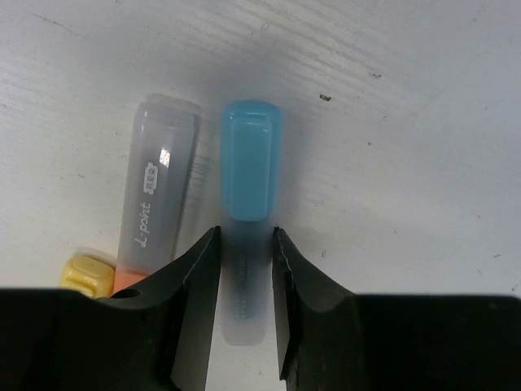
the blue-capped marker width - 2.2 cm
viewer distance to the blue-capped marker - 11.7 cm
